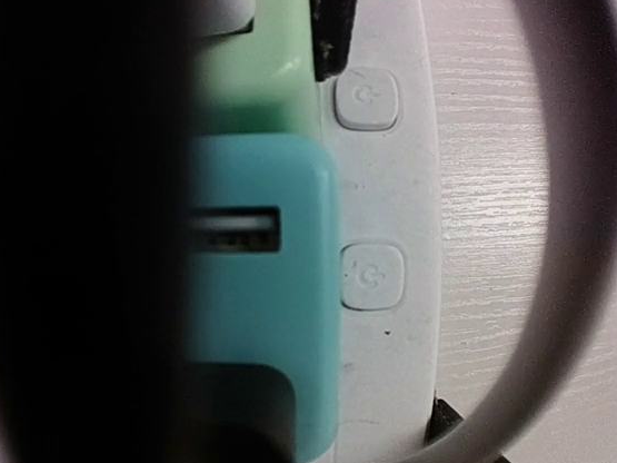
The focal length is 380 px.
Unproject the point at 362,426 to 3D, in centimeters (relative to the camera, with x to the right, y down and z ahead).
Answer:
(1.3, 4.6, 8.1)

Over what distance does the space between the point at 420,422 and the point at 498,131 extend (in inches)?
3.60

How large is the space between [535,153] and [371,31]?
0.070 m

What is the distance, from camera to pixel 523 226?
0.110 metres

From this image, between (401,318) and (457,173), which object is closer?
(401,318)

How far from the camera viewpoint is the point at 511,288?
109mm

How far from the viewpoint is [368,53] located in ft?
0.274

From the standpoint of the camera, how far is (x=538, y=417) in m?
0.105

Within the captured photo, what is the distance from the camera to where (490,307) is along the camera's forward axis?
0.357 feet

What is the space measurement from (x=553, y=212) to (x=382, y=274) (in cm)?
7.3

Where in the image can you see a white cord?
[557, 340]

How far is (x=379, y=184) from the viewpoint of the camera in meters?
0.083

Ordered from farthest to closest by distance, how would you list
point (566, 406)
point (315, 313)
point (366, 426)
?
point (566, 406) → point (366, 426) → point (315, 313)

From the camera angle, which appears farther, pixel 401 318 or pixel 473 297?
pixel 473 297

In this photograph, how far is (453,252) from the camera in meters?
0.111

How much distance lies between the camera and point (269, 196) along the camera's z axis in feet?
0.128

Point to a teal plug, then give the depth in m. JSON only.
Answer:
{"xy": [268, 340], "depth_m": 0.041}

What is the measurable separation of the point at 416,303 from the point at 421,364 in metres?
0.015

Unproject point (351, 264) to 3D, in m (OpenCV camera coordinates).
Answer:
(0.009, 0.007, 0.082)
